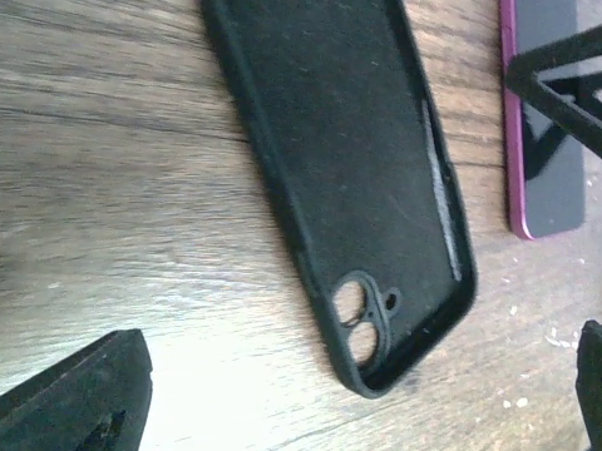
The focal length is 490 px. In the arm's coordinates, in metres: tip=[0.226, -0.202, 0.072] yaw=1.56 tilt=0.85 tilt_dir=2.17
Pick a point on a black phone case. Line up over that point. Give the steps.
Black phone case: pixel (309, 29)
Where the gripper would land: (211, 300)
Gap right in the image ≈ 0.031 m
Gap up in the image ≈ 0.084 m
Image right, in the arm's axes = (cos(yaw), sin(yaw)) = (cos(1.56), sin(1.56)) = (0.011, 1.000)
Image up, in the arm's axes = (-sin(yaw), cos(yaw)) = (-1.000, 0.011)
Move = gap right · image right + gap up · image up = 0.031 · (0.011, 1.000) + 0.084 · (-1.000, 0.011) = (-0.084, 0.032) m
Goal = tip + move = (0.226, -0.202) + (-0.084, 0.032) = (0.142, -0.170) m
Length of the move = √((-0.084)² + 0.032²) = 0.090 m
Already lined up (within 0.02 m)? 0.090 ≥ 0.02, so no
